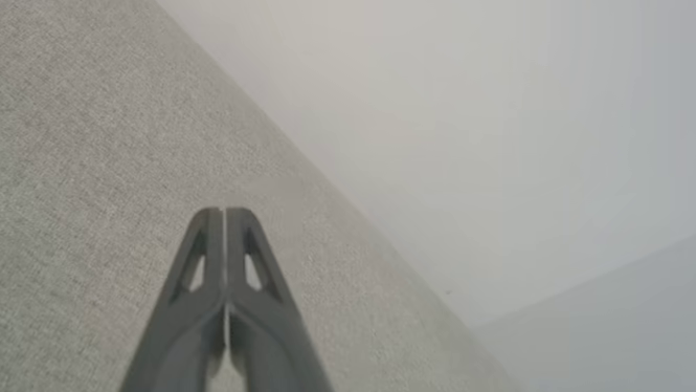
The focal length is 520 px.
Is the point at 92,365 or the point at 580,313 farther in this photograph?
the point at 580,313

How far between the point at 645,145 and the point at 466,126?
0.732 ft

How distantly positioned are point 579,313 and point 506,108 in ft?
1.450

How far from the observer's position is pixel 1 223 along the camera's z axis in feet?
0.579

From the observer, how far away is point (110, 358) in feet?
0.633

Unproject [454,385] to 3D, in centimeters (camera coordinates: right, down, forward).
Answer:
(7.8, 14.4, 43.9)

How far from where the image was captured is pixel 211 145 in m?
0.324

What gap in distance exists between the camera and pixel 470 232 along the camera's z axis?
806mm

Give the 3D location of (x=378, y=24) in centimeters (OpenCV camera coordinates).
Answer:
(3.5, -19.4, 58.8)

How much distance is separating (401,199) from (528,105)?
0.659 ft

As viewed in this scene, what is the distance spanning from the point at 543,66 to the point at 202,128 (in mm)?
455

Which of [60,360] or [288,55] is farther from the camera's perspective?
[288,55]

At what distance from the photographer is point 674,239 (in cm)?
84.9

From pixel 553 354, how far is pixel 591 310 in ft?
0.353

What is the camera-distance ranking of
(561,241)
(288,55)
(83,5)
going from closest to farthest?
(83,5) < (288,55) < (561,241)

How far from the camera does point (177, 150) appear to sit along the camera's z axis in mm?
289

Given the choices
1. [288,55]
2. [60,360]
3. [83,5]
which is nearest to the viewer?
[60,360]

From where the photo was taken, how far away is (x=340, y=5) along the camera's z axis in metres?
0.570

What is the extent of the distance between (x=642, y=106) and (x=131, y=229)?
0.645 meters

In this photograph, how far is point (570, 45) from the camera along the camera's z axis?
62.1cm

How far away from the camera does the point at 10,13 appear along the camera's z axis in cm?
23.1

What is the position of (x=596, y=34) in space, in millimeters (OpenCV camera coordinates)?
(268, -179, 614)

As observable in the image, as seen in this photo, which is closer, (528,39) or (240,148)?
(240,148)
